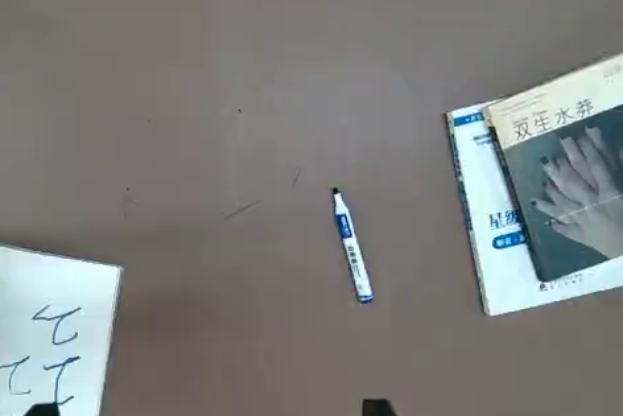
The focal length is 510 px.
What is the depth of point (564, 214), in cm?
55.5
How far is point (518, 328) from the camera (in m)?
0.60
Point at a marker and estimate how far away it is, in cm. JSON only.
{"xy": [341, 211], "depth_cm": 57.5}
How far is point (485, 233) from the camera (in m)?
0.57
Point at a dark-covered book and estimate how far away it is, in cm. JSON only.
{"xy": [581, 141], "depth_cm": 54.2}
